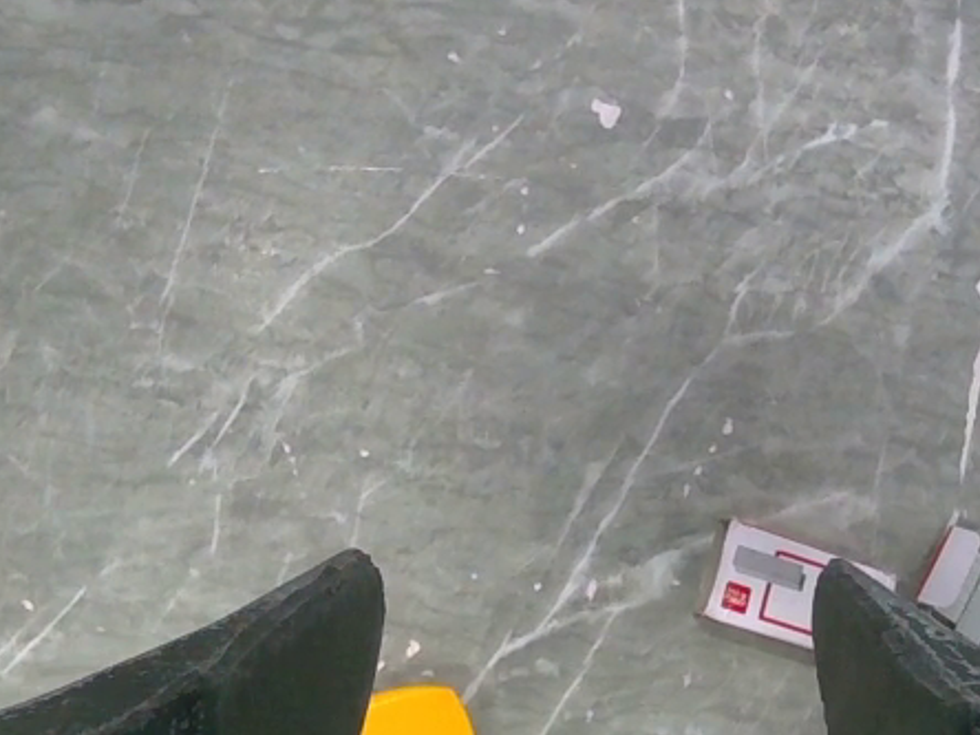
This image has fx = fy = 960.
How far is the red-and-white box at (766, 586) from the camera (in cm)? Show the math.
Physical span ≈ 3.7 cm
Endpoints: (754, 631), (781, 536)
Apparent span = √((781 − 754)² + (631 − 536)²) = 99 px
Distance = focal length × physical span ÷ apparent span = 960 × 3.7 ÷ 99 = 35.9 cm
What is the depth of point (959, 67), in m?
0.42
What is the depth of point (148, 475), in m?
0.33
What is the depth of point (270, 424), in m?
0.34
